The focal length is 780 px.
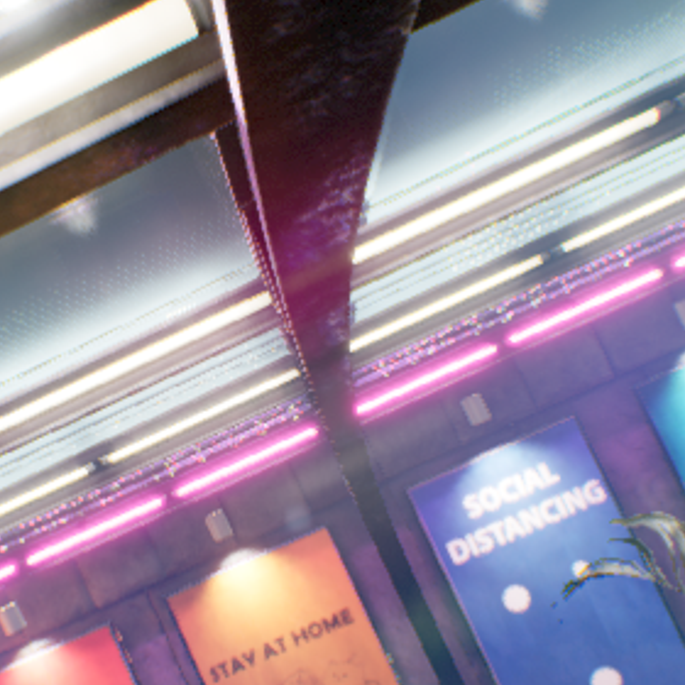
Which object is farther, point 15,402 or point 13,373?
point 13,373

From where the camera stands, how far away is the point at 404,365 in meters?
11.7

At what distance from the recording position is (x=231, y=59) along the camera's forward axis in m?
1.10

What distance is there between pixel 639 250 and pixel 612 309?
1.68m

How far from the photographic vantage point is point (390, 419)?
11.8 metres

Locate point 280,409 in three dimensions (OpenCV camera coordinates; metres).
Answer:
(-1.00, 1.05, 11.76)

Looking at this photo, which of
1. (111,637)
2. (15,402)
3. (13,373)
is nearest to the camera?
(15,402)

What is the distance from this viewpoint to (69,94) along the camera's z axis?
135 cm

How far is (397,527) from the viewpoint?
11.7 metres

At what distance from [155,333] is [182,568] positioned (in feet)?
24.4

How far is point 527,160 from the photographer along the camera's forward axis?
5179 mm

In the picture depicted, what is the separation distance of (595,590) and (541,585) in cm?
75

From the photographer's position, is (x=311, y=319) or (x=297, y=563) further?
(x=297, y=563)

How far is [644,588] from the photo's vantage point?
11623 mm

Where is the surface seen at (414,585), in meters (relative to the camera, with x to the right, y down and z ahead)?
(0.88, 3.16, 10.06)

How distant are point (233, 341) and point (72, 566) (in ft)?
26.4

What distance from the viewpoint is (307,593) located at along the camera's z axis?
11359 mm

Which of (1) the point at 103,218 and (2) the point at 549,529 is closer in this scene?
(2) the point at 549,529

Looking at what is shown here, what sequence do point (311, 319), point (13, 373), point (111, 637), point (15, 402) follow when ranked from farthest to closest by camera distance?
point (13, 373)
point (111, 637)
point (15, 402)
point (311, 319)

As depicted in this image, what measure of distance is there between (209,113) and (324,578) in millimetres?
10712

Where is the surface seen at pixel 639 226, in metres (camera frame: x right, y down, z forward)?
(2.78, -1.07, 8.13)

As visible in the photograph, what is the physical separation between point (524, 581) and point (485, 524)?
0.97 metres

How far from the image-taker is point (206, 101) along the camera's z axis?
1.37 m
